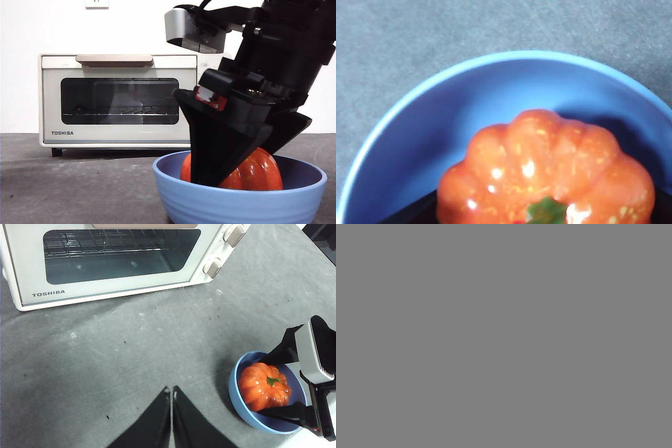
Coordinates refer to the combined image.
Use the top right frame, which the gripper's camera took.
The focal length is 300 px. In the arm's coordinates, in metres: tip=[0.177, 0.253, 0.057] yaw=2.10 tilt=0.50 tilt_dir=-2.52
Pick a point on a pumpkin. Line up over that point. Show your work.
Pumpkin: pixel (547, 216)
Where the gripper would land: (548, 196)
Error right in the image ≈ 0.001 m
Error up in the image ≈ -0.002 m
Image right, in the arm's axes = (cos(yaw), sin(yaw)) = (cos(2.10), sin(2.10)) = (-0.505, 0.863)
Image up, in the arm's axes = (-sin(yaw), cos(yaw)) = (-0.863, -0.505)
Move = error right · image right + error up · image up = 0.001 · (-0.505, 0.863) + (-0.002) · (-0.863, -0.505) = (0.001, 0.002) m
Goal = tip + move = (0.177, 0.253) + (0.001, 0.002) = (0.178, 0.255) m
Distance to move = √(0.001² + 0.002²) = 0.002 m
Lined up already (within 0.02 m)? 0.002 < 0.02, so yes
